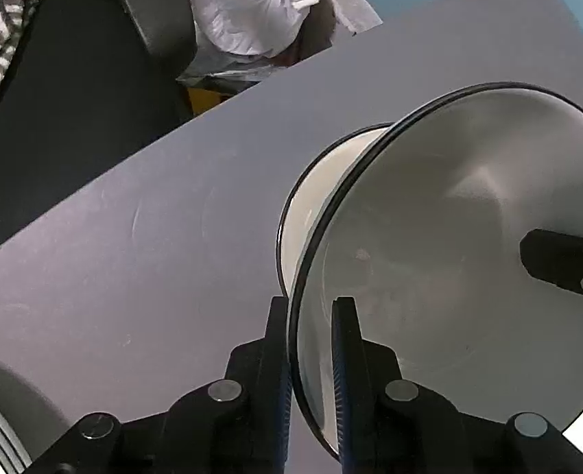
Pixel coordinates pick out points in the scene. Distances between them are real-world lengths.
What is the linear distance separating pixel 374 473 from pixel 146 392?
18.9 centimetres

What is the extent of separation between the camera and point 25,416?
212 millimetres

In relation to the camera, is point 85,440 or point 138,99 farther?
point 138,99

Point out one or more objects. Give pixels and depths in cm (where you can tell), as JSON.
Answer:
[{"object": "black office chair", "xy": [25, 122], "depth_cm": 41.4}, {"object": "white plastic bag", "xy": [255, 5], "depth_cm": 54.6}, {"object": "larger white bowl", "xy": [320, 184]}, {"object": "grey table", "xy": [108, 259], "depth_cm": 21.7}]

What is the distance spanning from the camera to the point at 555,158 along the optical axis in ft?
0.350

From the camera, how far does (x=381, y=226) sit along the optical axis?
5.07 inches

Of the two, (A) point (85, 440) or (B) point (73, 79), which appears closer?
(A) point (85, 440)

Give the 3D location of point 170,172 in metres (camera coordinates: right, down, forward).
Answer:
(-0.066, -0.034, 0.220)

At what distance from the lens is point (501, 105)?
0.327ft

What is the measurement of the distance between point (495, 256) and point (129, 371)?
0.196m

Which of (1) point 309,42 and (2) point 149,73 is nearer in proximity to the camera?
(2) point 149,73

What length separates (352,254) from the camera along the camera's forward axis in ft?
0.421

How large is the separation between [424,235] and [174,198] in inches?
5.48

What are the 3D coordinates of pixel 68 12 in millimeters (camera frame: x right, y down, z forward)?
(-276, -263, 405)

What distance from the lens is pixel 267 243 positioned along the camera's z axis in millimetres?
227

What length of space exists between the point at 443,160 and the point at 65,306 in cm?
20.9

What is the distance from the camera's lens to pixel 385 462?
6.6 cm

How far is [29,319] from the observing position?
0.212 metres
